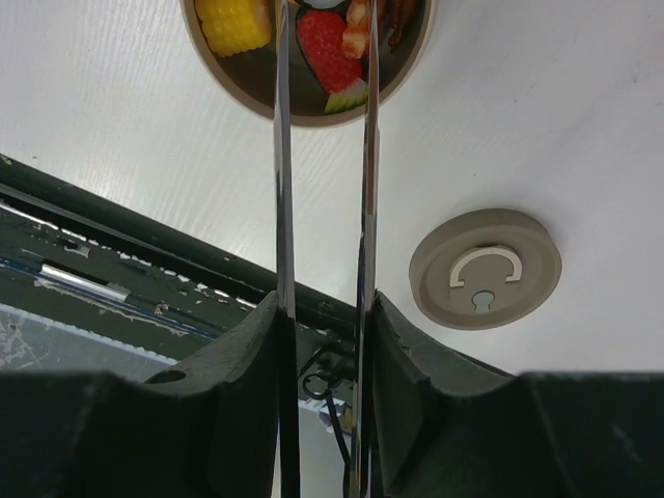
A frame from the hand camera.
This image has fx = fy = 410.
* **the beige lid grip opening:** 0.112 m.
